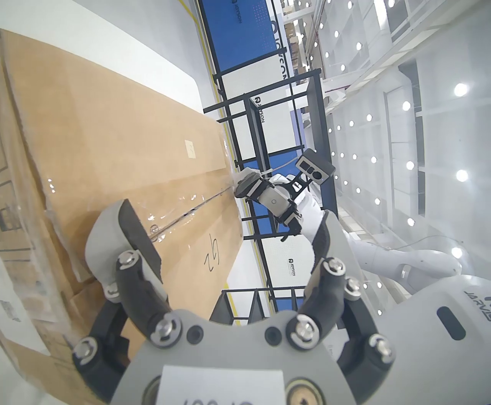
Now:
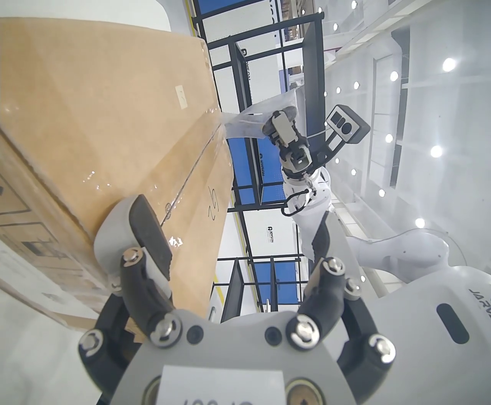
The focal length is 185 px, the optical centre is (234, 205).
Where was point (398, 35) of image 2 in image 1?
[405, 68]
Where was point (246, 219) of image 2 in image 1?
[265, 250]
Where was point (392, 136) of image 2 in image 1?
[413, 163]
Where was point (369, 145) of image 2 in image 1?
[391, 173]
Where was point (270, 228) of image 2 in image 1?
[290, 260]
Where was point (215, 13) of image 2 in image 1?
[232, 70]
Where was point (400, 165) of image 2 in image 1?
[426, 191]
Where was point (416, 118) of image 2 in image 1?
[435, 144]
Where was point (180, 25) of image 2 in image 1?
[204, 82]
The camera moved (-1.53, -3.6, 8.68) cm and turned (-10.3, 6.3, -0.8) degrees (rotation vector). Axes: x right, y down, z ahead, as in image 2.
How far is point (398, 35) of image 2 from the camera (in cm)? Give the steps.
In image 1: (405, 68)
Lens distortion: too large to triangulate
Estimated depth ≈ 383.0 cm
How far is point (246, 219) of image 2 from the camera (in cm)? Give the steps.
In image 1: (265, 250)
Lens distortion: small
Corrected for the turn = (265, 250) rotated by (10.3, -6.3, 0.8) degrees = (243, 216)
Parallax in x = 243 − 246 = -3 px, too small to triangulate
Estimated depth ≈ 347.0 cm
